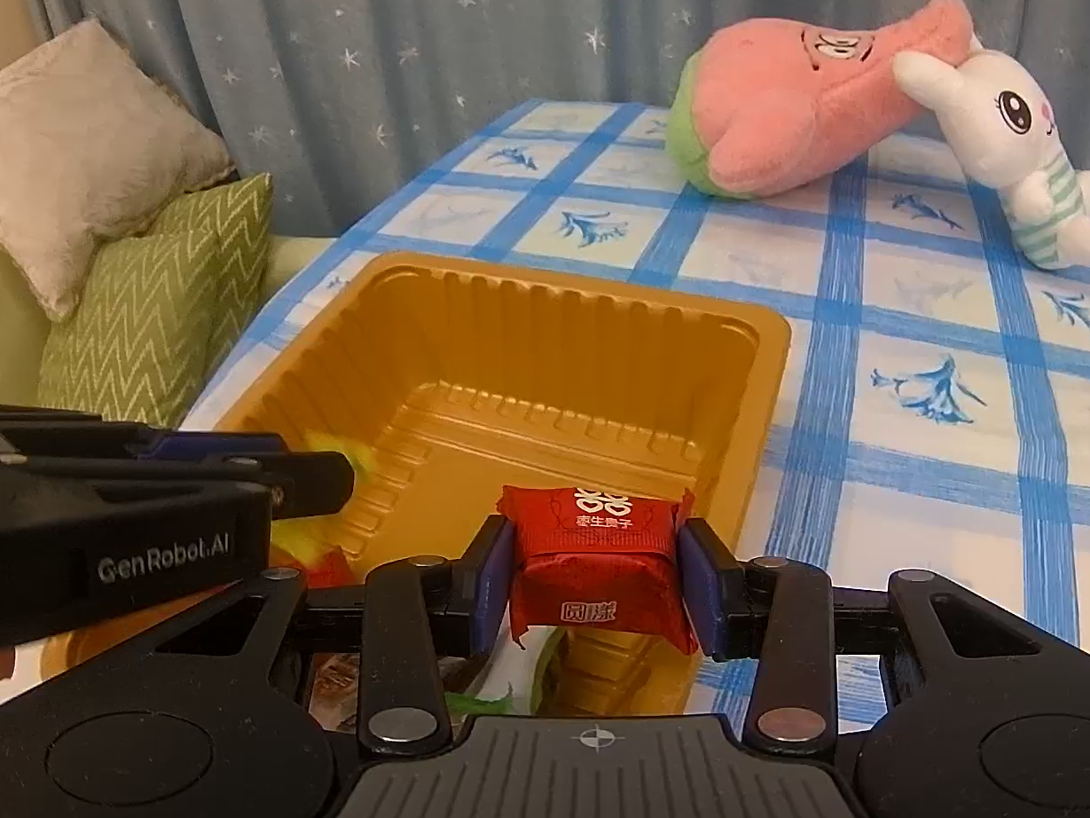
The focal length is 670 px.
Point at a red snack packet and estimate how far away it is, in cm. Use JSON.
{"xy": [595, 559], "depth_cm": 12.9}
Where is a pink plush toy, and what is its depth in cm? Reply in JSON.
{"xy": [777, 102], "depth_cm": 39.4}
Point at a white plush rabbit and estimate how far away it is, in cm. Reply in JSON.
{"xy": [994, 114], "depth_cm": 33.2}
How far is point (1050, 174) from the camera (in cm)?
34.8
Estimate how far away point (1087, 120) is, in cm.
49.2
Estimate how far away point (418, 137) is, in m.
0.835
